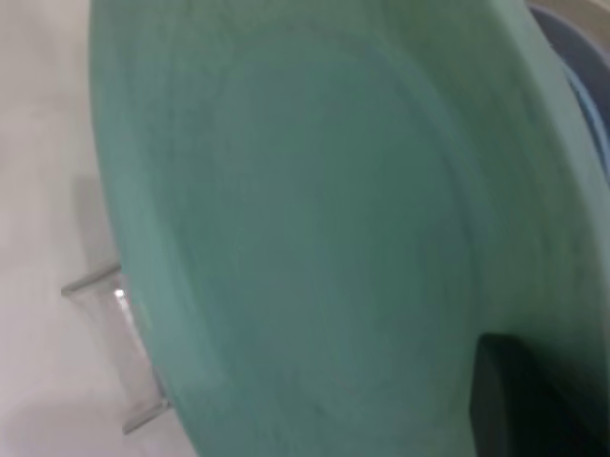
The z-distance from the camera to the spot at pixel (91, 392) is 0.326 m.
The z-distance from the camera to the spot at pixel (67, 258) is 0.338 m.
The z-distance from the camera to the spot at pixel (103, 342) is 0.336 m.
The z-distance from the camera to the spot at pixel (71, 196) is 0.347 m.
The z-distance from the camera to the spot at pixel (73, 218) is 0.345 m.
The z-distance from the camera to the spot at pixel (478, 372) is 0.121 m.
